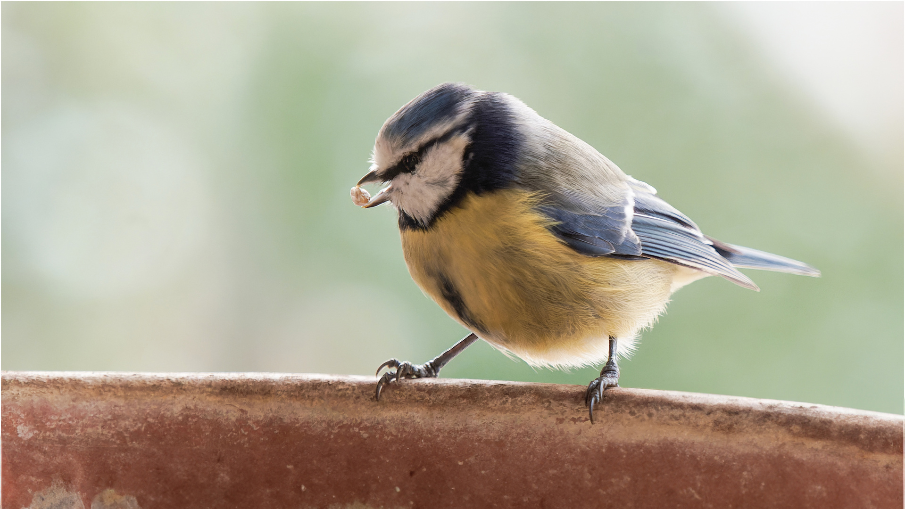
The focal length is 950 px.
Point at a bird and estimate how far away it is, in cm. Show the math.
Position in the image: (536, 234)
Endpoints: (373, 154), (818, 274)
Size in the image = √((818 - 373)² + (274 - 154)²) = 461 px
True size ≈ 10.4 cm
Distance from the camera = focal length · true size / size in the image = 950 · 10.4 / 461 = 21.4 cm
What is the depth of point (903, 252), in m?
0.299
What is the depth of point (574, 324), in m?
0.209
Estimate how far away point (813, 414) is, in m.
0.163
